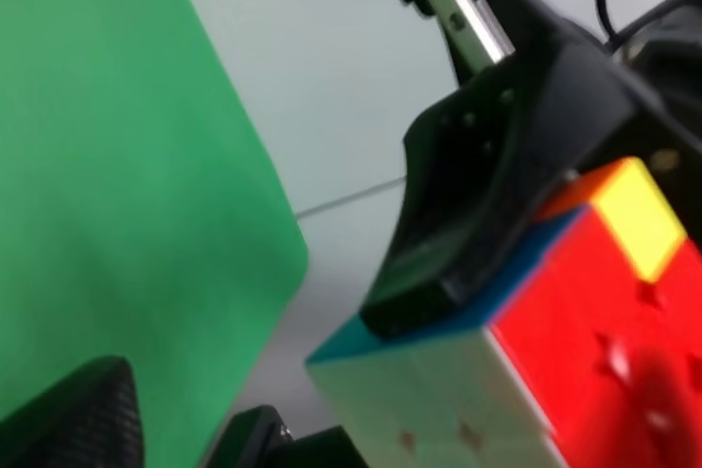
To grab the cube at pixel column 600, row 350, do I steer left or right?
For the cube at pixel column 600, row 350, it's right.

